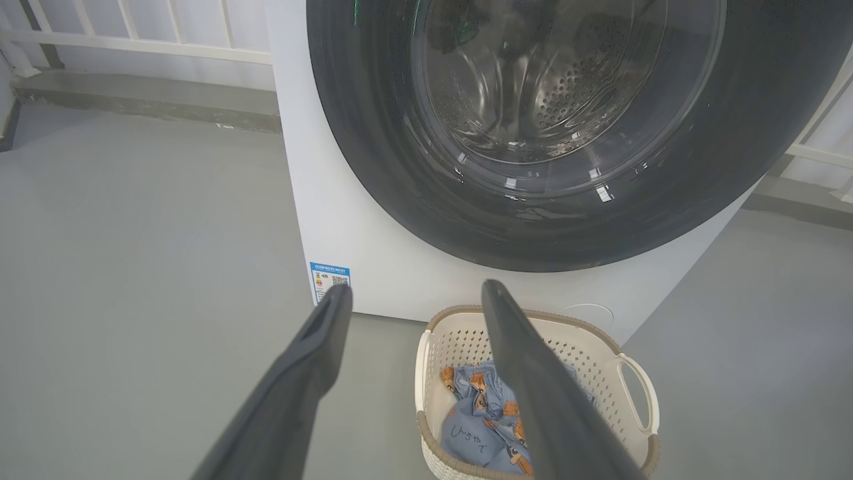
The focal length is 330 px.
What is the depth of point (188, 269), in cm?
63.2
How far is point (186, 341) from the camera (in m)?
0.519
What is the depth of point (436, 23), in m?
0.320
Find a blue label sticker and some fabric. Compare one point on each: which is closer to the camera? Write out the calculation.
Blue label sticker: pixel (330, 275), depth ≈ 51.9 cm
Fabric: pixel (484, 441), depth ≈ 40.8 cm
Comparison: 40.8 < 51.9
Closer: fabric
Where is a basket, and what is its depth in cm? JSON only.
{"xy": [454, 339], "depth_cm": 49.9}
